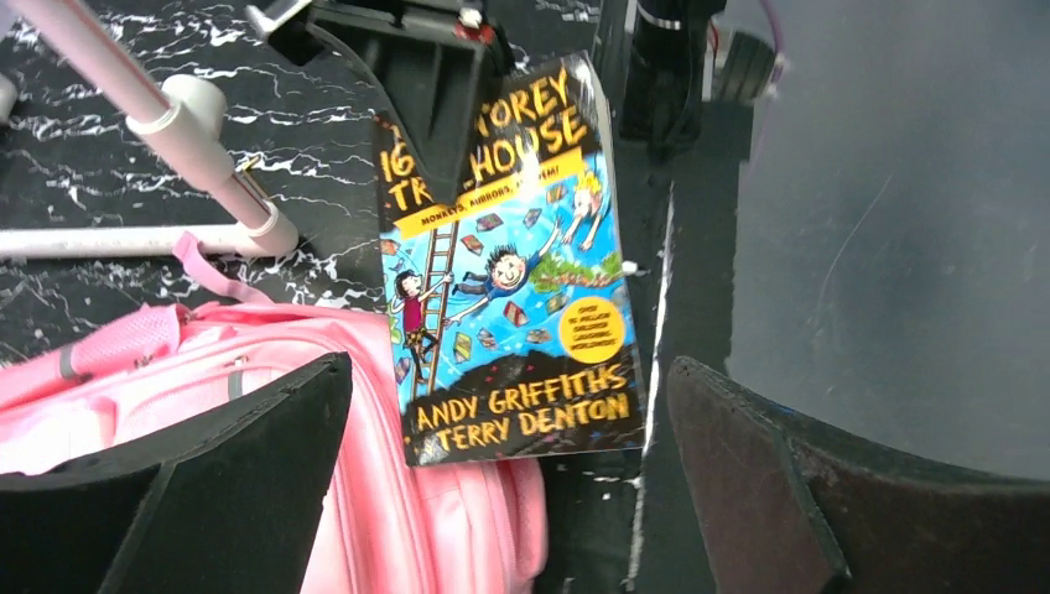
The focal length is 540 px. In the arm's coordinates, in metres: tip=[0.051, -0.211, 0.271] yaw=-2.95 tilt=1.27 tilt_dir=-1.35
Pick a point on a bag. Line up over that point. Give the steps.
Bag: pixel (435, 529)
Spot straight below the gripper: (534, 436)
Error right in the picture: about -0.057 m
Error up in the picture: about -0.044 m
Picture right, in the arm's axes = (cos(yaw), sin(yaw)) = (cos(-2.95), sin(-2.95)) = (-0.982, -0.190)
Picture up, in the arm's axes = (-sin(yaw), cos(yaw)) = (0.190, -0.982)
Move = error right * picture right + error up * picture up = -0.057 * (-0.982, -0.190) + (-0.044) * (0.190, -0.982) = (0.048, 0.054) m
New position = tip + move = (0.051, -0.211) + (0.048, 0.054) = (0.099, -0.157) m
Distance to move = sqrt(0.048^2 + 0.054^2) = 0.072 m
Lined up to begin with (within 0.02 m)? 0.072 >= 0.02, so no
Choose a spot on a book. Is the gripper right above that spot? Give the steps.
Book: pixel (508, 303)
Spot straight below the gripper: (534, 436)
Error right in the picture: about -0.011 m
Error up in the picture: about 0.065 m
Picture right, in the arm's axes = (cos(yaw), sin(yaw)) = (cos(-2.95), sin(-2.95)) = (-0.982, -0.190)
Picture up, in the arm's axes = (-sin(yaw), cos(yaw)) = (0.190, -0.982)
Move = error right * picture right + error up * picture up = -0.011 * (-0.982, -0.190) + 0.065 * (0.190, -0.982) = (0.023, -0.062) m
New position = tip + move = (0.051, -0.211) + (0.023, -0.062) = (0.074, -0.273) m
Distance to move = sqrt(0.023^2 + (-0.062)^2) = 0.066 m
Lined up (within 0.02 m)? 0.066 >= 0.02, so no
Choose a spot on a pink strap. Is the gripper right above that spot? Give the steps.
Pink strap: pixel (228, 287)
Spot straight below the gripper: (534, 436)
Error right in the picture: about -0.262 m
Error up in the picture: about 0.144 m
Picture right, in the arm's axes = (cos(yaw), sin(yaw)) = (cos(-2.95), sin(-2.95)) = (-0.982, -0.190)
Picture up, in the arm's axes = (-sin(yaw), cos(yaw)) = (0.190, -0.982)
Move = error right * picture right + error up * picture up = -0.262 * (-0.982, -0.190) + 0.144 * (0.190, -0.982) = (0.285, -0.092) m
New position = tip + move = (0.051, -0.211) + (0.285, -0.092) = (0.336, -0.303) m
Distance to move = sqrt(0.285^2 + (-0.092)^2) = 0.299 m
Lined up (within 0.02 m)? 0.299 >= 0.02, so no
